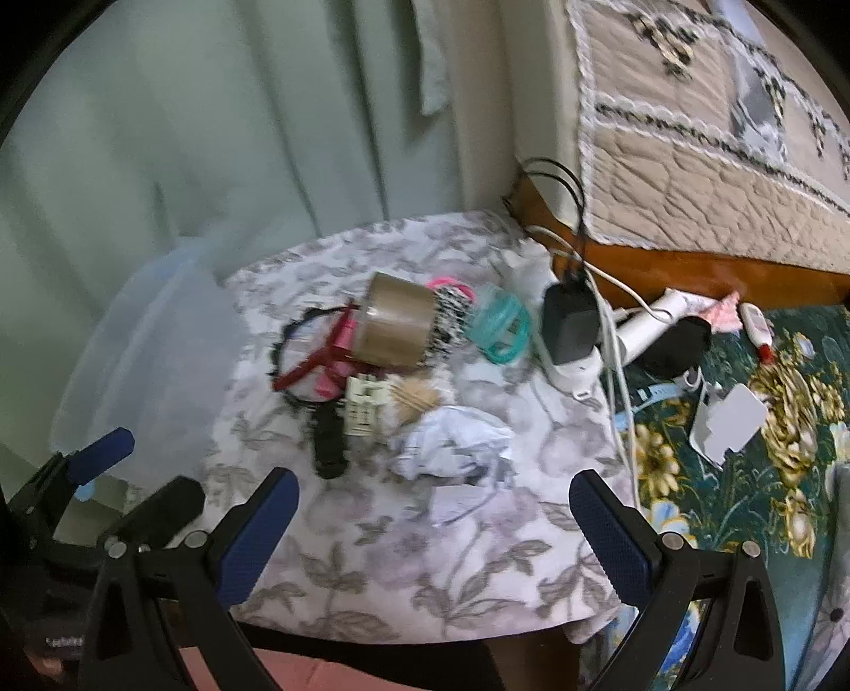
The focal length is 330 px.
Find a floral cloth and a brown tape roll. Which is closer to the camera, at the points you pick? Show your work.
Floral cloth: pixel (361, 567), depth ≈ 23.0 cm
Brown tape roll: pixel (397, 313), depth ≈ 26.1 cm
Depths: 23.0 < 26.1
Closer to the camera: floral cloth
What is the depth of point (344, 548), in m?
0.241
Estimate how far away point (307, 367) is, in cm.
30.3
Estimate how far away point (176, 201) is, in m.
0.368
